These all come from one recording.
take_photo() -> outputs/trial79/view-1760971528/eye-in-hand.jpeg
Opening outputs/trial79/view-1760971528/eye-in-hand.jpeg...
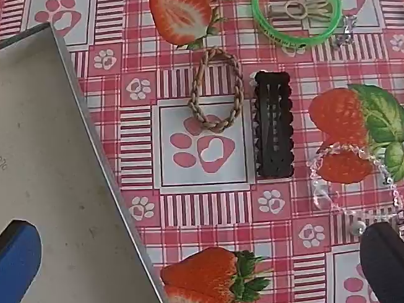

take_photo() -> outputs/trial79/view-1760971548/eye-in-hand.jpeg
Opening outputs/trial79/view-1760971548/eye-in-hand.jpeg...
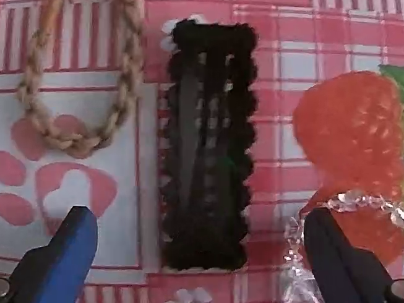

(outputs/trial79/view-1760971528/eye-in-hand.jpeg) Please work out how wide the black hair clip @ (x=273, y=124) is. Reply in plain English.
roughly 30 mm
